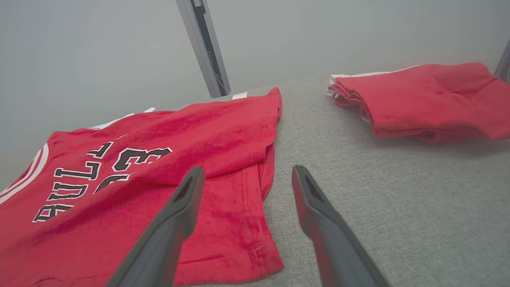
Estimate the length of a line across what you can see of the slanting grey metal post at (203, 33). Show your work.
Real size ~ 7.2 cm
Edges: (189, 38), (214, 30)
Size in pixels = sqrt((214 - 189)**2 + (38 - 30)**2) = 26 px
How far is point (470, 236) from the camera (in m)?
0.144
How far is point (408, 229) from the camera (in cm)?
15.9
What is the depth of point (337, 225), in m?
0.069
